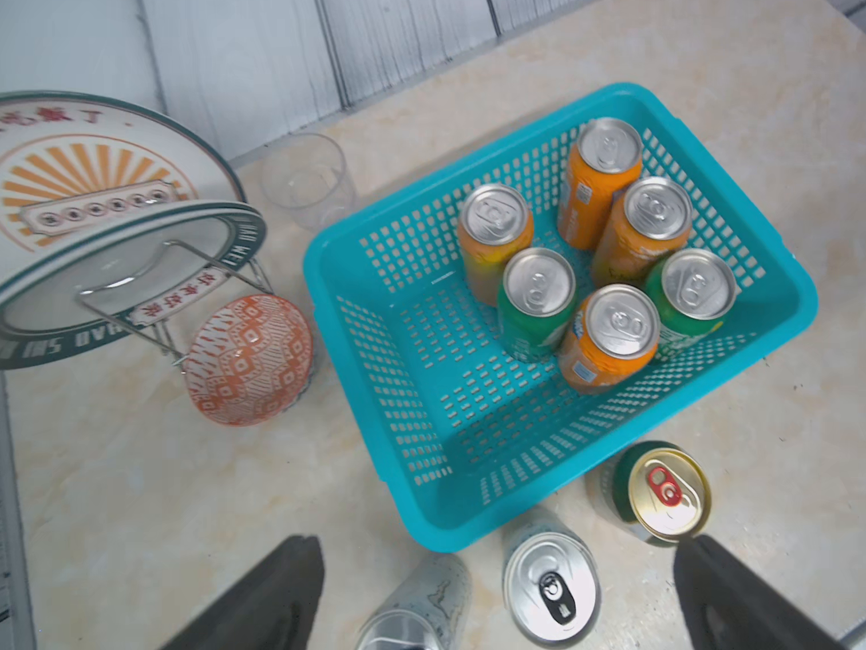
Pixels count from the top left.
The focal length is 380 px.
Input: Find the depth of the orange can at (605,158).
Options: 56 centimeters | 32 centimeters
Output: 32 centimeters
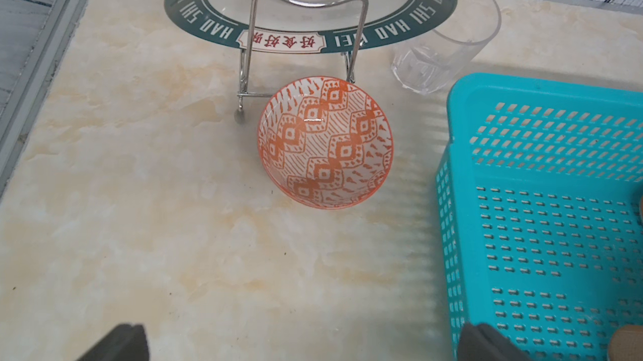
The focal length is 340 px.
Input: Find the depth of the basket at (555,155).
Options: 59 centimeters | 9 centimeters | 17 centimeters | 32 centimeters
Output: 32 centimeters
